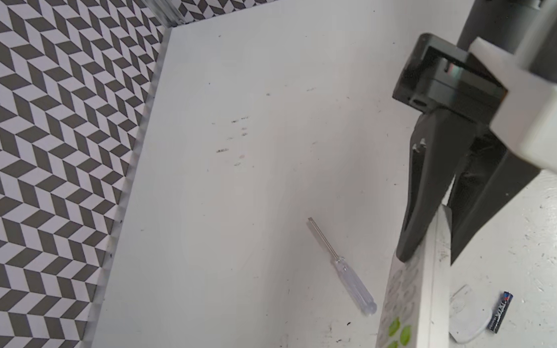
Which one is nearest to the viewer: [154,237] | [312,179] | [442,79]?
[442,79]

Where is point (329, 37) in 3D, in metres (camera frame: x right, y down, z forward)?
(0.092, -0.215, 0.574)

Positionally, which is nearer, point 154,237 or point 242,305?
point 242,305

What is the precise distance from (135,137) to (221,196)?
23.7 centimetres

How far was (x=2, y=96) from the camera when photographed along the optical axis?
0.505 m

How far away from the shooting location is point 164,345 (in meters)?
0.460

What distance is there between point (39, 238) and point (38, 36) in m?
0.261

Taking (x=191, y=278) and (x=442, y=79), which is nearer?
(x=442, y=79)

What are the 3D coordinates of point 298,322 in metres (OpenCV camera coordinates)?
(0.026, 0.168, 0.396)

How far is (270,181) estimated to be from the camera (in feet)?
1.635

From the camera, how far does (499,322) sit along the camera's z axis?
301mm

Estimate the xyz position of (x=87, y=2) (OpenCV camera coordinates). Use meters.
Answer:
(-0.292, -0.253, 0.631)

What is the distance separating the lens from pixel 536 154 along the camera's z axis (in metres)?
0.092

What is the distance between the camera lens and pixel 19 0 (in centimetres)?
54.5

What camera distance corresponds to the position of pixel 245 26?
26.38 inches

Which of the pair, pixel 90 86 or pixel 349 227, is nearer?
pixel 349 227

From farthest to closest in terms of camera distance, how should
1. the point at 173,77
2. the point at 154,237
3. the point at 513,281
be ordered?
the point at 173,77 → the point at 154,237 → the point at 513,281

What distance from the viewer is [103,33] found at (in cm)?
64.6

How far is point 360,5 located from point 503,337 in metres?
0.520

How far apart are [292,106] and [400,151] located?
0.189 meters

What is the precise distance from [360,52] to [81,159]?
0.454 m

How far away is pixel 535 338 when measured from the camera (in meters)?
0.286

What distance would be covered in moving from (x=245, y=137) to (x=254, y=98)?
0.229 feet
